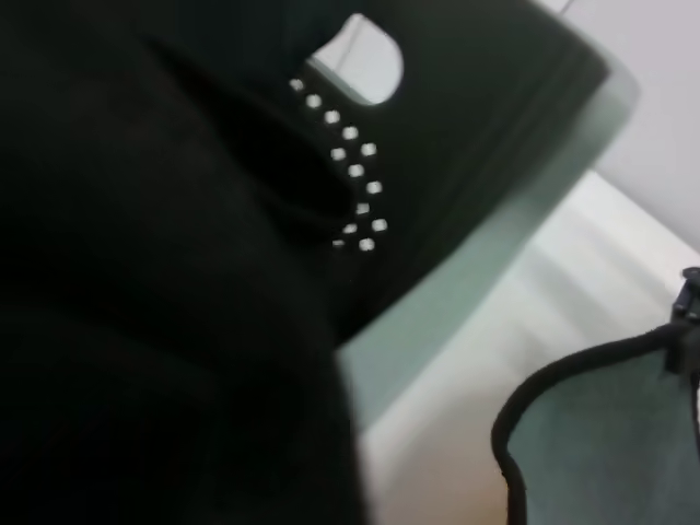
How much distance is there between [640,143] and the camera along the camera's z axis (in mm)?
751

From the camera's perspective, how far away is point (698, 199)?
0.742 meters

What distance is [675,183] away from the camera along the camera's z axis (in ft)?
2.451

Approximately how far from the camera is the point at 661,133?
74.0 cm

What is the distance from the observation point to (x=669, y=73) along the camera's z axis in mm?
719

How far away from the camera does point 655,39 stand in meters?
0.715

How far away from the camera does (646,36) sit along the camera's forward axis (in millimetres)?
717

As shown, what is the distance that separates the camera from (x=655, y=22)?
0.710 metres
